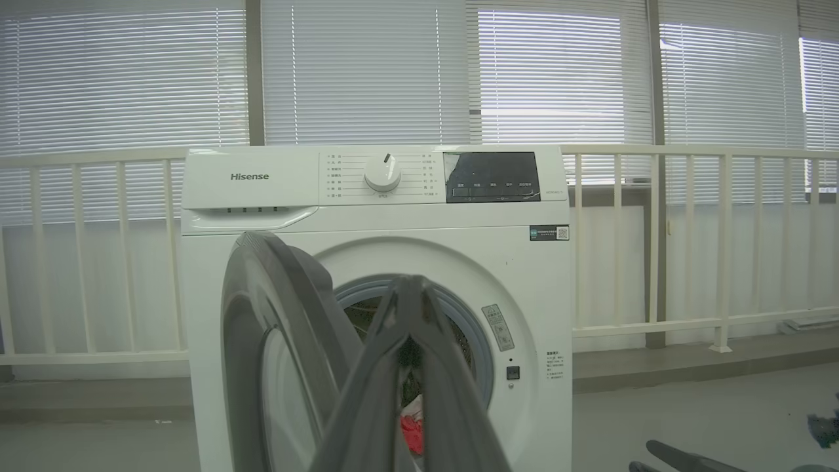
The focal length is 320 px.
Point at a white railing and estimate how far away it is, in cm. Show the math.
Pixel: (723, 318)
Endpoints: (700, 145), (700, 328)
Apparent size = 328 - 145 = 183 px
Real size ≈ 91.1 cm
Depth = focal length × real size / apparent size = 320 × 91.1 / 183 = 159.3 cm
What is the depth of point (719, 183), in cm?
154.7
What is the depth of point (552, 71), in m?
1.554
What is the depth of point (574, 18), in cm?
154.7
